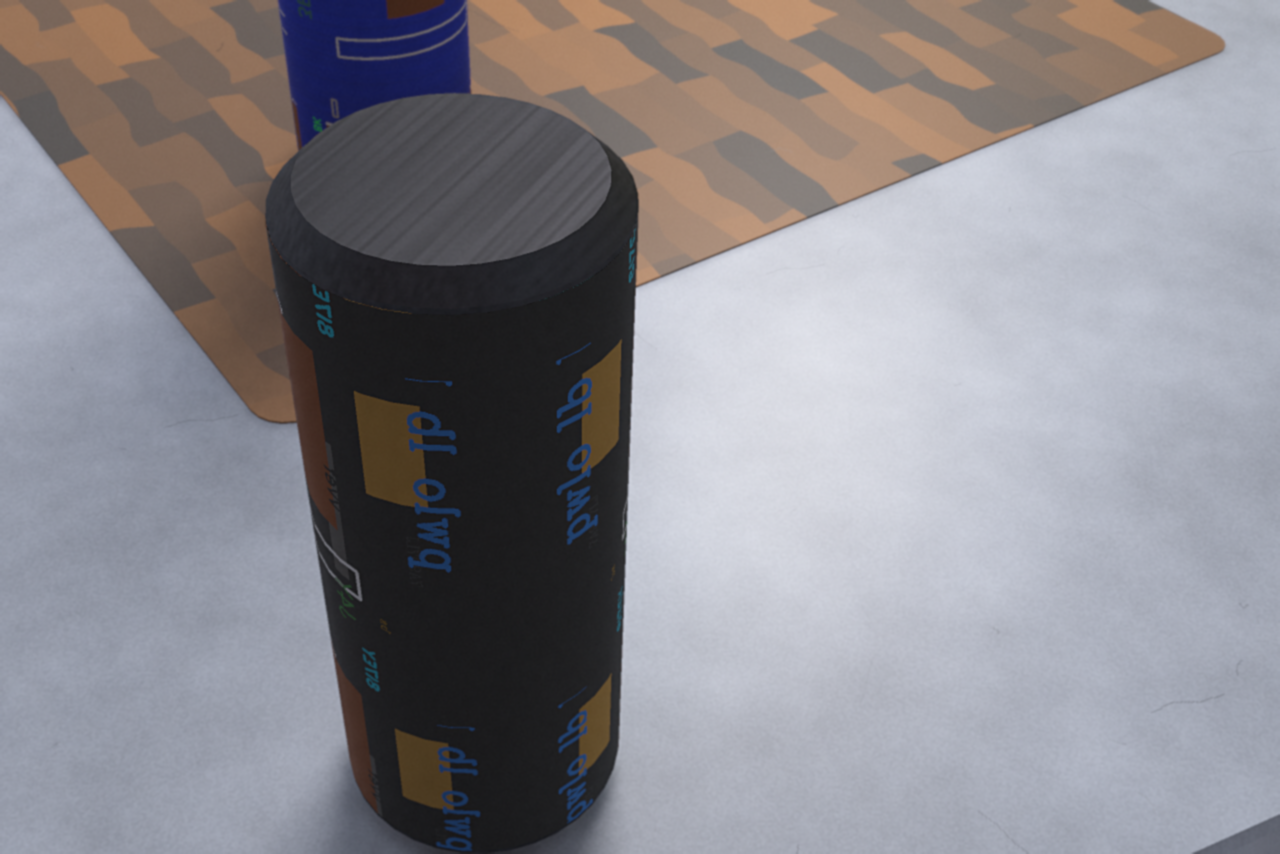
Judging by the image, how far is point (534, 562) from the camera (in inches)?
9.20

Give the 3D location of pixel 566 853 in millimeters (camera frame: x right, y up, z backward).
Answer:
(-14, -80, -286)

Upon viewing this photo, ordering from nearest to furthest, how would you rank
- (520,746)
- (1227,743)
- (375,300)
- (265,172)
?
(375,300), (520,746), (1227,743), (265,172)

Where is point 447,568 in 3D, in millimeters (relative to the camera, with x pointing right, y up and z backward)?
(-29, -21, -230)

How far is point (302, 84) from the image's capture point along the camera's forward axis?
1.413 feet

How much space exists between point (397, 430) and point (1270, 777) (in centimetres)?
19.7

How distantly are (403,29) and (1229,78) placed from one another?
289 millimetres

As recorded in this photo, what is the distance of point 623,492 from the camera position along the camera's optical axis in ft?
0.808

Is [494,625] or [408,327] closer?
[408,327]

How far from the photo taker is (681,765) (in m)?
0.302

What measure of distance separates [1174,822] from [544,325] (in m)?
0.174

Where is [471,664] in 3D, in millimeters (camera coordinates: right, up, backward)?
(-27, -38, -245)

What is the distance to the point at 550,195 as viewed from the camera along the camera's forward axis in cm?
21.1

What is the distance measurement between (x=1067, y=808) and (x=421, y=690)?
0.132m

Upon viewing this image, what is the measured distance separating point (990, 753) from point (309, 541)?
15.6 cm

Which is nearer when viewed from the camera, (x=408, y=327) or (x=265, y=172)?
(x=408, y=327)

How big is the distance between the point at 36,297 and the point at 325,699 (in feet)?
0.543

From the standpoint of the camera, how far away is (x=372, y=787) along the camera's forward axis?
0.922 ft

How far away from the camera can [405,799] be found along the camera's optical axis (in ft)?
0.902

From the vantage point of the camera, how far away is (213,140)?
0.470 m

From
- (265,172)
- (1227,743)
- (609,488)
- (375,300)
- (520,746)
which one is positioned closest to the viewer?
(375,300)

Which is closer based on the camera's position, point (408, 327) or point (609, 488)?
point (408, 327)

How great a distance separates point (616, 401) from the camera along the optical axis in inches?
8.98
